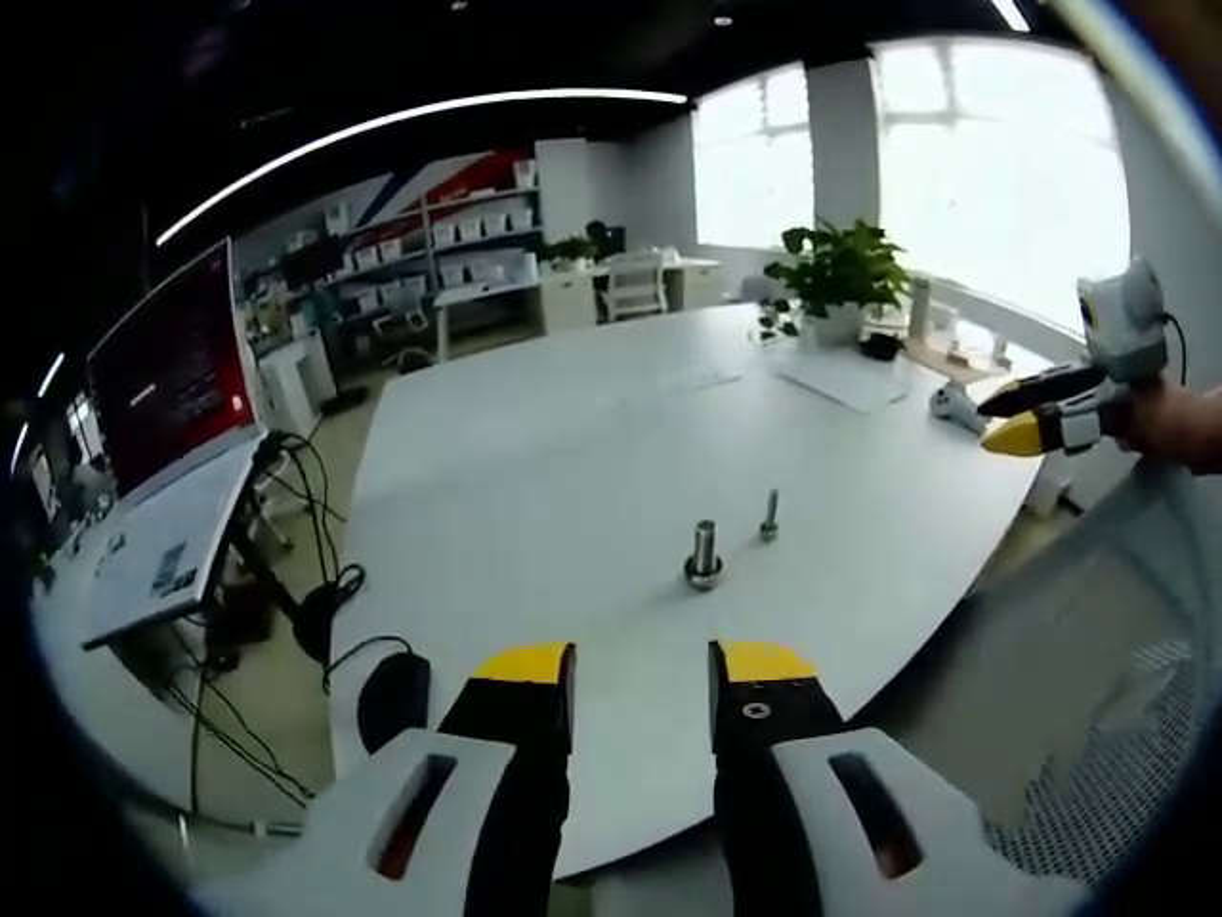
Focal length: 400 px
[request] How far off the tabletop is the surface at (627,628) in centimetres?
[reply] 0.0 cm
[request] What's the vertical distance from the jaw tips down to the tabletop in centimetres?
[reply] 18.6 cm
